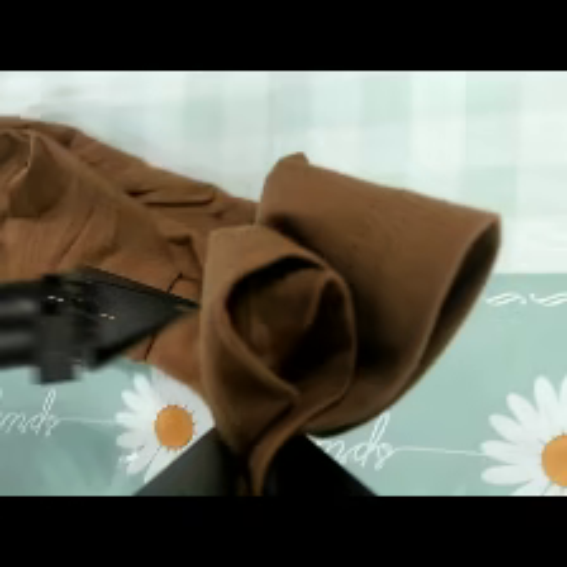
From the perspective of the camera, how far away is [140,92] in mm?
539

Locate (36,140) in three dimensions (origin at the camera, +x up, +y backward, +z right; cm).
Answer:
(15.9, -52.6, -18.9)

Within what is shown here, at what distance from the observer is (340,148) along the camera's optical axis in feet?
1.565

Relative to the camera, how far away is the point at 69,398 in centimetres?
55.3

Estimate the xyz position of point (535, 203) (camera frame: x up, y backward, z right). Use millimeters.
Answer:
(82, -427, 212)

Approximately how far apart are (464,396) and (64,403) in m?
0.358

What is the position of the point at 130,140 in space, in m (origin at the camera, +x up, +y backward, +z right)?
(0.163, -0.541, -0.108)

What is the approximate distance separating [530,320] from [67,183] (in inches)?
15.93

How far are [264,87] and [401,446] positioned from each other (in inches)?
12.63

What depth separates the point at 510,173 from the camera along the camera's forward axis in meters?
0.434

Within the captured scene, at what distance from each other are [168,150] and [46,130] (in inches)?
4.84

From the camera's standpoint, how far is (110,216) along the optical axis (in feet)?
1.721

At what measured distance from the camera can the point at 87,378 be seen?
1.795 feet

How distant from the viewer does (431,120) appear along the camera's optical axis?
1.491 feet

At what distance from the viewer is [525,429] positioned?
1.388ft

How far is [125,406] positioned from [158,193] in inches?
7.71

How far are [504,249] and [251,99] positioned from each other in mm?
243

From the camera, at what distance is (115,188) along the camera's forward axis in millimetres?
527
